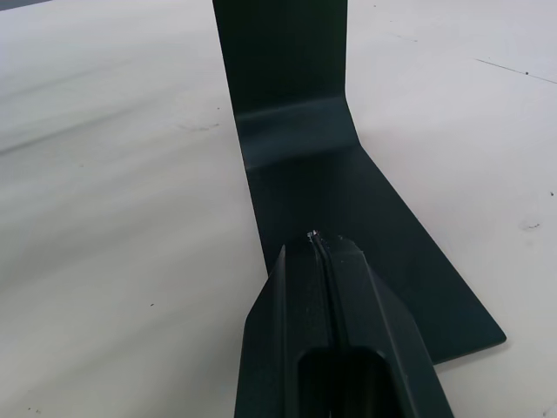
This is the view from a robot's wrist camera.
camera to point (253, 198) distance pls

12.1 centimetres

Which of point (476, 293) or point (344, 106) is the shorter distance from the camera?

point (476, 293)

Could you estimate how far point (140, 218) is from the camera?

12.7 centimetres

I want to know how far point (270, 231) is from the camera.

11.1 centimetres

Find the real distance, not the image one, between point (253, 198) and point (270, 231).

1.6 centimetres

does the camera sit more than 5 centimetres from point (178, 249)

yes

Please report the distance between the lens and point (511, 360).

8.2 centimetres

